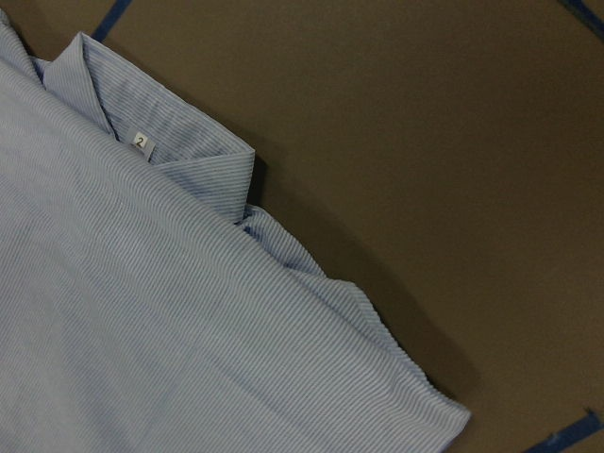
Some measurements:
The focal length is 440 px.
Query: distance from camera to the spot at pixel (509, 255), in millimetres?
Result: 249 millimetres
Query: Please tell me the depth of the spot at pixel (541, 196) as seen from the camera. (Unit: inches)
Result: 9.5 inches
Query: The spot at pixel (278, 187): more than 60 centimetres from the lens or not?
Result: no
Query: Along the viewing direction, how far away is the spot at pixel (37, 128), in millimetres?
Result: 327 millimetres
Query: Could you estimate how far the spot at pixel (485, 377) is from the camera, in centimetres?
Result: 26.0 centimetres
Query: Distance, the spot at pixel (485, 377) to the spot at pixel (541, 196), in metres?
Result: 0.110 metres
